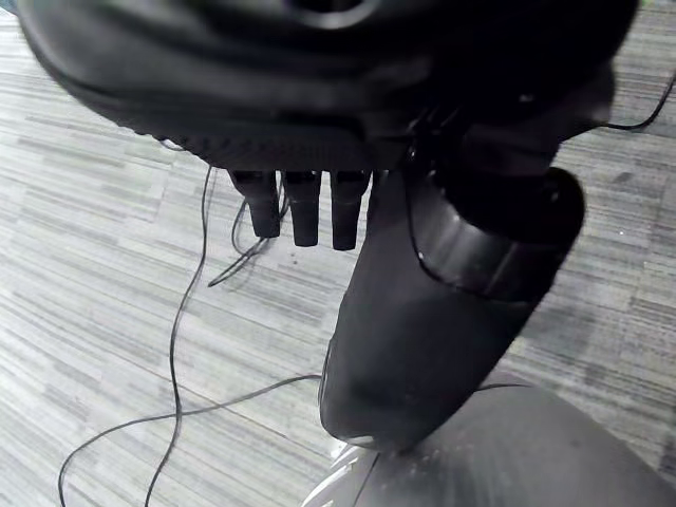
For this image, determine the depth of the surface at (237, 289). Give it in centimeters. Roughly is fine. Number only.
70

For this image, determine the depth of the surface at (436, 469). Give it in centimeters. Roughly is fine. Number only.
16

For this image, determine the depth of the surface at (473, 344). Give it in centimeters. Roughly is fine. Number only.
8

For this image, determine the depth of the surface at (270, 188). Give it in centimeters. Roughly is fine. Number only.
12

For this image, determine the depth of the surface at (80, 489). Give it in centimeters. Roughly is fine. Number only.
74

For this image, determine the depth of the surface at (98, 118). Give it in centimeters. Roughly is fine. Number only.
87

